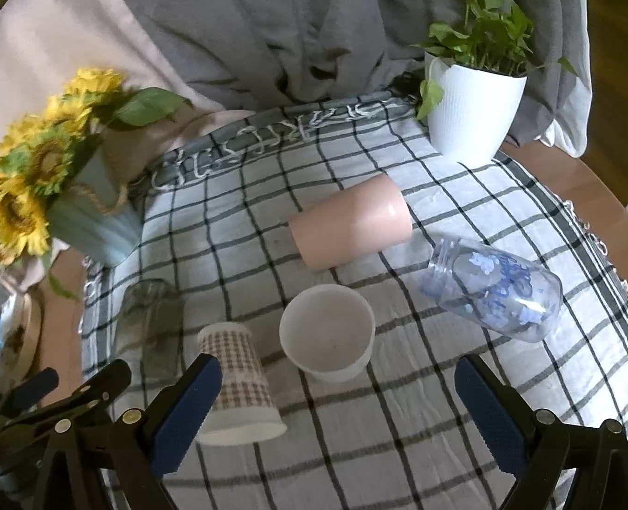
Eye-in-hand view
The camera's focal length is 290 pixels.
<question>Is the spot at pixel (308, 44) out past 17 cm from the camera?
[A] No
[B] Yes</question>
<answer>B</answer>
